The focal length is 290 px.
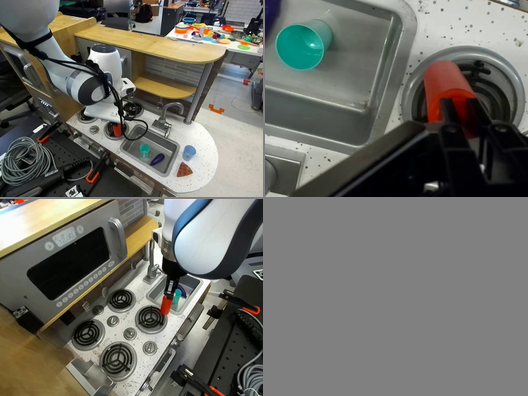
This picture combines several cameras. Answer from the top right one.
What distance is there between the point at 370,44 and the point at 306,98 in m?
0.113

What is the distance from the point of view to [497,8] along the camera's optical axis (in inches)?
10.44

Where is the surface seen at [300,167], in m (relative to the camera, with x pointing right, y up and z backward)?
(-0.108, -0.078, -0.339)

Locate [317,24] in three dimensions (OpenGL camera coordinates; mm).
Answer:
(-89, 85, -328)

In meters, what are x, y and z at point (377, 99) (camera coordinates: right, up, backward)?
(-0.023, 0.000, -0.352)

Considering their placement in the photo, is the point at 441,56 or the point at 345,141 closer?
the point at 441,56

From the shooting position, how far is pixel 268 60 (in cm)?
37.6

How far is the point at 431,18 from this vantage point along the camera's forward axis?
0.272m

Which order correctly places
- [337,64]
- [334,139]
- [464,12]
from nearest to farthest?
[464,12]
[334,139]
[337,64]

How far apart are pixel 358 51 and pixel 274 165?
0.534 feet

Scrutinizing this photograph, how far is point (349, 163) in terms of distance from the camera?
103mm

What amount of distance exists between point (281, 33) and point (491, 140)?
9.86 inches

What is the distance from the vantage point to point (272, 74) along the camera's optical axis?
38.2 cm

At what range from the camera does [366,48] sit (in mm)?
360

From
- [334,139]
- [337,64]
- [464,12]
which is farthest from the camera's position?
[337,64]

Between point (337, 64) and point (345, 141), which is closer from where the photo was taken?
point (345, 141)

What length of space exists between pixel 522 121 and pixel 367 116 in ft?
0.617

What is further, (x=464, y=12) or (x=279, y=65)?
(x=279, y=65)

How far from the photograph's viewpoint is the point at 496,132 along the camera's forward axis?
4.77 inches

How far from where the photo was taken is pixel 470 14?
0.881 ft

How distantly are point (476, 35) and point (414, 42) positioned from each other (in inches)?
2.42

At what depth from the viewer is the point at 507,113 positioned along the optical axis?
0.948ft
